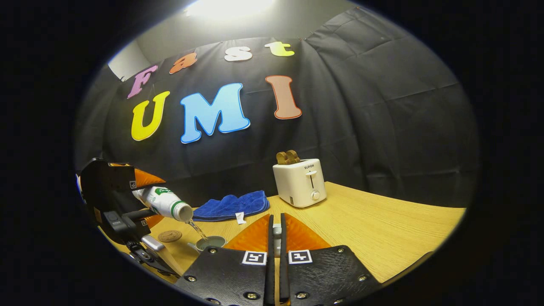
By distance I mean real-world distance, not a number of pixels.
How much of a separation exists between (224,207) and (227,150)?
305 millimetres

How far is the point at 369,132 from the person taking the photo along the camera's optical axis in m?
0.51

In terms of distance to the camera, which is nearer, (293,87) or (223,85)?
(223,85)

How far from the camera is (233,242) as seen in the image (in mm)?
79

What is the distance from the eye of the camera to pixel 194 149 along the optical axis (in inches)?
22.81

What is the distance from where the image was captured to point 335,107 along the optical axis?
2.170 feet

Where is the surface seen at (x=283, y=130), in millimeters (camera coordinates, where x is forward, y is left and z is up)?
(692, -53, 153)

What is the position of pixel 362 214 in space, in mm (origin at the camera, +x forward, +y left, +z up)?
(240, -207, -153)

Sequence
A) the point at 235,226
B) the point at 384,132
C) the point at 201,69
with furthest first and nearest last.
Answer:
the point at 201,69
the point at 384,132
the point at 235,226

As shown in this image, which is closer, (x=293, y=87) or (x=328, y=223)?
(x=328, y=223)

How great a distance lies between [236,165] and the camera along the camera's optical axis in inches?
24.38

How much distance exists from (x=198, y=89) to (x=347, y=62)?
0.91 meters

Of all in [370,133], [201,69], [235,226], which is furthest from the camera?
[201,69]

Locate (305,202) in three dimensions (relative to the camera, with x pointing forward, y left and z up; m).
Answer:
(0.390, -0.098, -0.159)

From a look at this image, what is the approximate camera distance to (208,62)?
0.68 metres

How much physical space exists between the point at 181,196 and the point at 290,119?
74.0 cm

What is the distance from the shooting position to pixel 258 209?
42.6 centimetres

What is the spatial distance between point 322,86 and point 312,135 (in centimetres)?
37.6

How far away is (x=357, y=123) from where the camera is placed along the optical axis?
0.56 m

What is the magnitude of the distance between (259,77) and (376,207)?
35.77 inches

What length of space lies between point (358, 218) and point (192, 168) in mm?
674

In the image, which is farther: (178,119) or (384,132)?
(178,119)

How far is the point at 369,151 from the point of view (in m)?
0.52
